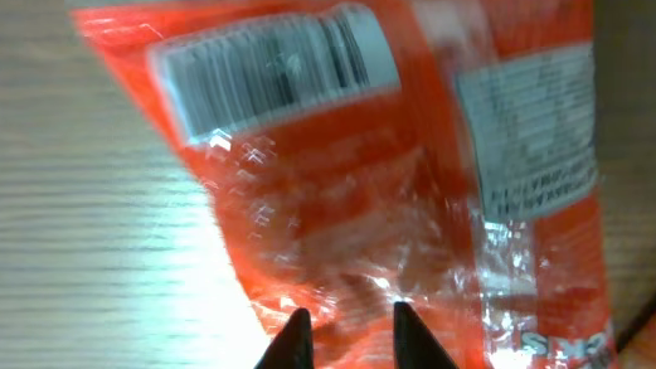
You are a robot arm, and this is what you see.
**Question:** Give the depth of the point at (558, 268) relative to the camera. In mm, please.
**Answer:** Approximately 85 mm.

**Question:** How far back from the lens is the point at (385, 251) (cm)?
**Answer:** Approximately 9.4 cm.

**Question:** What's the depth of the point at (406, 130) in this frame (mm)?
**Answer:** Roughly 80 mm.

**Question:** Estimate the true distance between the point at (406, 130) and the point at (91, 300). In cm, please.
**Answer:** approx 11.6 cm

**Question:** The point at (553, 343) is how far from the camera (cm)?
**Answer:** I'd say 9.1 cm.

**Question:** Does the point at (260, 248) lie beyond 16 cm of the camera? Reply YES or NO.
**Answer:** NO.

